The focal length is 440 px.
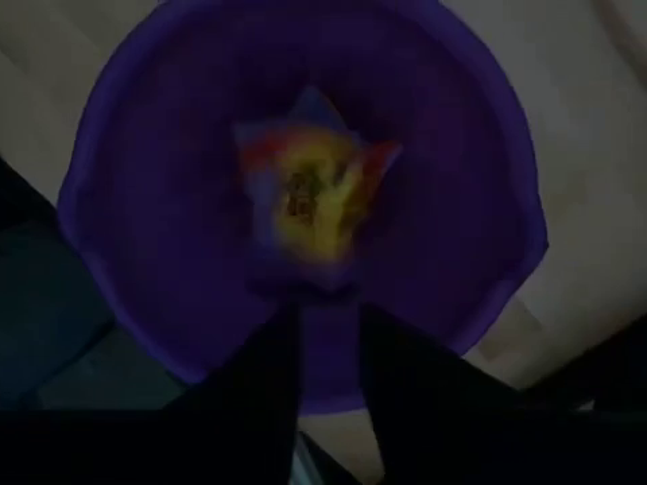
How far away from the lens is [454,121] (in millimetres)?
161

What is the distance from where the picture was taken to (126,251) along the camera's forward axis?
16.9cm

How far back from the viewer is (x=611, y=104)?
27.1 cm

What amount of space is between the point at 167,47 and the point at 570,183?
25.5 centimetres

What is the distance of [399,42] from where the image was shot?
0.479 feet

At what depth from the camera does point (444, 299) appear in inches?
7.19

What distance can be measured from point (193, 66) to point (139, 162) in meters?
0.042

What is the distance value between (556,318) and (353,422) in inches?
6.67

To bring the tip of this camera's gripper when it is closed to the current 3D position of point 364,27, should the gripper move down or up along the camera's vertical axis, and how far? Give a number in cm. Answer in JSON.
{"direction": "up", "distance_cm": 8.9}

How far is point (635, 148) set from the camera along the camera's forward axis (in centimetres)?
28.0

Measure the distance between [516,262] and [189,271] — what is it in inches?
5.32

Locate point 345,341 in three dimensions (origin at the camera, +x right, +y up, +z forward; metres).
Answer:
(0.010, -0.045, 0.202)

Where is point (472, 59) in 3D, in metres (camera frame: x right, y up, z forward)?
(0.045, 0.056, 0.138)

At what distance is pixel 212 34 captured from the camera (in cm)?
14.2

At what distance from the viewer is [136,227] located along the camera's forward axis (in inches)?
6.81

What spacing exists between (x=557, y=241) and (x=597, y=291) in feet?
0.161

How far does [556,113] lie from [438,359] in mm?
250

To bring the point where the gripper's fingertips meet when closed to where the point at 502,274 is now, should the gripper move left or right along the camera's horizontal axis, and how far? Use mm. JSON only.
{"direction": "right", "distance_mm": 61}

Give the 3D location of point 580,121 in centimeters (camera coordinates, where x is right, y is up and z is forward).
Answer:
(15.4, 7.3, 27.4)

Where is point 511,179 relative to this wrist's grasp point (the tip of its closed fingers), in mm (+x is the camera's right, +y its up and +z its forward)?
(60, 40, 41)

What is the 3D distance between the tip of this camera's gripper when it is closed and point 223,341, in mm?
98

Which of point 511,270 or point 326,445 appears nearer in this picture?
point 511,270

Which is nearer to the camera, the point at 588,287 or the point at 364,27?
the point at 364,27

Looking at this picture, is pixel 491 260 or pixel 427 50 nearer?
pixel 427 50

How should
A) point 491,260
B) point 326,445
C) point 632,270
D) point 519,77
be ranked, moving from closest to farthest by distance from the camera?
point 491,260 → point 519,77 → point 632,270 → point 326,445

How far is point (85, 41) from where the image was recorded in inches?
10.02

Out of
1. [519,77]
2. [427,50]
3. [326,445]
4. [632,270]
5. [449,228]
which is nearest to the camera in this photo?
[427,50]
